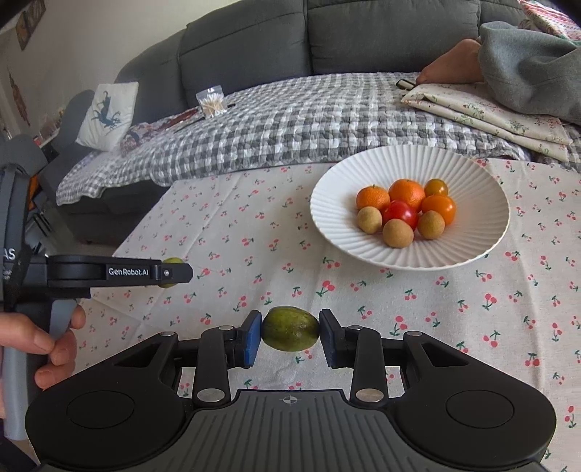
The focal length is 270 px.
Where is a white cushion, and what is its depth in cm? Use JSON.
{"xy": [108, 120], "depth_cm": 100.3}
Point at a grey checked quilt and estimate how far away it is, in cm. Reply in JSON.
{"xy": [317, 118], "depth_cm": 42.0}
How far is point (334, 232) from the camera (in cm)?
25.0
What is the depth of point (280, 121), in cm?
45.1
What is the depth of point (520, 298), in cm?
17.6
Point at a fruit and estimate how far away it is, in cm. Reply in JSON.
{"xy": [289, 328], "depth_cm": 12.4}
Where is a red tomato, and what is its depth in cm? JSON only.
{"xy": [398, 210], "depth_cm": 24.6}
